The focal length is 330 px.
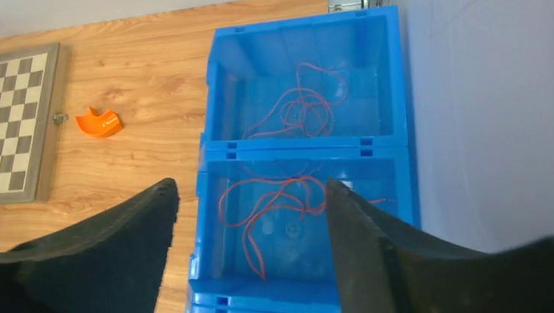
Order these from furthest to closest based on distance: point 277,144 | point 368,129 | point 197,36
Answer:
1. point 197,36
2. point 368,129
3. point 277,144

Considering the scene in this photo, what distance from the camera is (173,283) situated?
1.439 ft

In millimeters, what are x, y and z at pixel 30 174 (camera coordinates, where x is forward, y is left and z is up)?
(506, 402, -29)

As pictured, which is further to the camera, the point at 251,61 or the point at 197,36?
the point at 197,36

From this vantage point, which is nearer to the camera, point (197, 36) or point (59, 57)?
point (197, 36)

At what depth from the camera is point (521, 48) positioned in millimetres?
122

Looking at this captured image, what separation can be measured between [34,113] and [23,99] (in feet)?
0.138

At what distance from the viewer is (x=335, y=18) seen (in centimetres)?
35.2

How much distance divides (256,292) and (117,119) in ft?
1.175

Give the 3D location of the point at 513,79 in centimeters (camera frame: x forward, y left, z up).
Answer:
(12.8, -9.1, 3.0)

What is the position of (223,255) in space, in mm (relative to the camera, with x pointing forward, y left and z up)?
(420, 69, -129)

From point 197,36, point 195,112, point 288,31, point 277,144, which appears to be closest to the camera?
point 277,144

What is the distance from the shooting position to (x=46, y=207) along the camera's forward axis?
513 millimetres

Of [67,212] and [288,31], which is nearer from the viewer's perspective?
[288,31]

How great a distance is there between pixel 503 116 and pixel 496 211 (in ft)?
0.137

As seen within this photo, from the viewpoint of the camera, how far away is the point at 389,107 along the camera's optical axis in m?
0.342

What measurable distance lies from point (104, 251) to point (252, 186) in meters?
0.362

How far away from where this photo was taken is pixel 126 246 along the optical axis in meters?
0.095

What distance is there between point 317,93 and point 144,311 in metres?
0.385

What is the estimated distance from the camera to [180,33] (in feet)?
1.751

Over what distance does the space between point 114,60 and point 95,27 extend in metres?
0.094

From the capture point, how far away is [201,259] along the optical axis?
0.380 meters

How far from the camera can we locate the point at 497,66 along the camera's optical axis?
0.141m
